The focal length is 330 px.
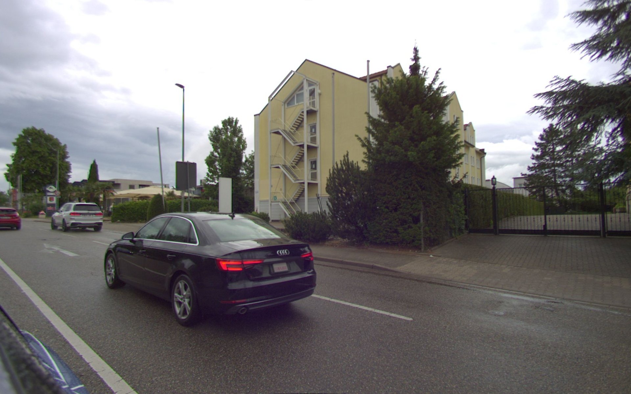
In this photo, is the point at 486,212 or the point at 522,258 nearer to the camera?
the point at 522,258

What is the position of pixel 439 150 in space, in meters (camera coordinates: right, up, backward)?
(4.04, 1.39, -10.29)

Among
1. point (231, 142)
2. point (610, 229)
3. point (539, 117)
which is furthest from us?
point (231, 142)

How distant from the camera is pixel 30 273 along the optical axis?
7448mm

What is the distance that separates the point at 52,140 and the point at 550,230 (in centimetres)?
8929

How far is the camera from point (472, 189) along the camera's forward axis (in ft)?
48.6

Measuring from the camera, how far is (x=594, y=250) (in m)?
9.61

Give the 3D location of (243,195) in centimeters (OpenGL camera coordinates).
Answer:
(-890, 7, -4339)

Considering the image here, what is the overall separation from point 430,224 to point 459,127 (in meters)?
3.46

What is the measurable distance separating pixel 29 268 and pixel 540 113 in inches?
615

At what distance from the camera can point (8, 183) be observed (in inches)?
2689

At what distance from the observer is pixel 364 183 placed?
11.0 metres

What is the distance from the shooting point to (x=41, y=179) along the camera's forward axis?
67.5 meters

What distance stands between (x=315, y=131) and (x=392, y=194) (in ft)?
72.3

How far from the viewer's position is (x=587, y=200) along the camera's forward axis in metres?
45.6

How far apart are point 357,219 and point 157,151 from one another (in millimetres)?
18096

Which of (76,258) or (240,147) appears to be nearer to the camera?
(76,258)

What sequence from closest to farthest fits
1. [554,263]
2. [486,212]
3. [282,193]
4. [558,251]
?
1. [554,263]
2. [558,251]
3. [486,212]
4. [282,193]

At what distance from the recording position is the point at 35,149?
223 ft

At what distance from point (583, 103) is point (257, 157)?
27495mm

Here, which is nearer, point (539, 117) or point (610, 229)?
point (539, 117)

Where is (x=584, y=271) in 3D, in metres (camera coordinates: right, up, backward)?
(6.38, -1.71, -7.62)

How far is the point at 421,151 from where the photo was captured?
9.92 m
